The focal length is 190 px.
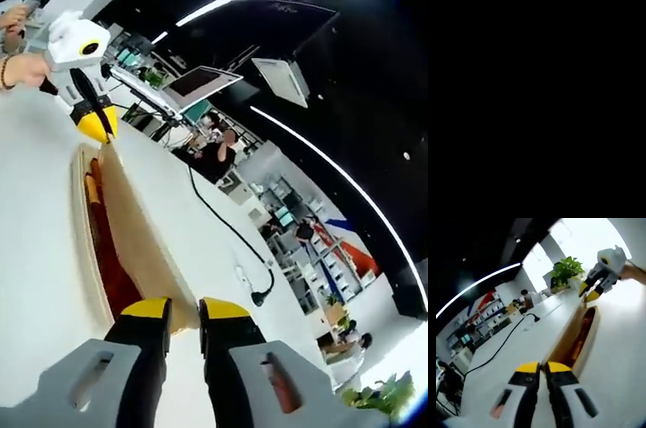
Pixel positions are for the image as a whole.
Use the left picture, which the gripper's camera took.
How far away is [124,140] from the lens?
0.38 metres

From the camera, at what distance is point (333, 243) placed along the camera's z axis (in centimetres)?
397.6

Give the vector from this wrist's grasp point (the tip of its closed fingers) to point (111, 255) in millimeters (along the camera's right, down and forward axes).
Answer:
(-87, -16, 26)

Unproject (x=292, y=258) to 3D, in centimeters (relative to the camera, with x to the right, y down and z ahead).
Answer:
(168.0, 92.1, 369.8)

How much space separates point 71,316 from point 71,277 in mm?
34

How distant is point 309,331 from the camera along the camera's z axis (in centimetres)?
64.5

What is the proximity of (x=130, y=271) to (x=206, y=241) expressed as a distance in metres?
0.24

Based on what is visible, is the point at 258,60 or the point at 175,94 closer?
the point at 175,94

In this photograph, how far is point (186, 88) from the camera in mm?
571

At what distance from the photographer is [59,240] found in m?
0.12

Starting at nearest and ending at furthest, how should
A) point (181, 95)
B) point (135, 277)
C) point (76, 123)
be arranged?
point (135, 277), point (76, 123), point (181, 95)

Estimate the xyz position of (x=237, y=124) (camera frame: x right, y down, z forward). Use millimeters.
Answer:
(754, -2587, 5032)

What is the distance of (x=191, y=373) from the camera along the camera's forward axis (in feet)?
0.45

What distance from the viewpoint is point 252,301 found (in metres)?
0.37

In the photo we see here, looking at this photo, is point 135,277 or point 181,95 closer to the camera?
point 135,277

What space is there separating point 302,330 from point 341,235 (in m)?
4.47

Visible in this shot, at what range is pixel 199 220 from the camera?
43.0cm

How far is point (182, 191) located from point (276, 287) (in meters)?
0.47

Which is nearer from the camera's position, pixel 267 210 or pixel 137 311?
pixel 137 311

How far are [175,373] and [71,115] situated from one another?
0.30 meters

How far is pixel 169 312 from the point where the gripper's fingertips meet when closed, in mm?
45

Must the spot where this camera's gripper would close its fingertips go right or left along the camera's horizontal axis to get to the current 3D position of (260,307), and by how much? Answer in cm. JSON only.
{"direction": "right", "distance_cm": 12.0}

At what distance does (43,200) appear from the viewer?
0.12 meters

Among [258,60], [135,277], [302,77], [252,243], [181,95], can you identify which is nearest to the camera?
[135,277]

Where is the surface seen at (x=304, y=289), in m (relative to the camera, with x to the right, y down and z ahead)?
(1.859, 1.478, 3.256)

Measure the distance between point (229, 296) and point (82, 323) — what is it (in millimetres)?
251

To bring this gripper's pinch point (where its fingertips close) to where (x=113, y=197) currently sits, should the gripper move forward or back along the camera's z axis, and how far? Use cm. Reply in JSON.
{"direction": "forward", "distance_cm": 4.4}
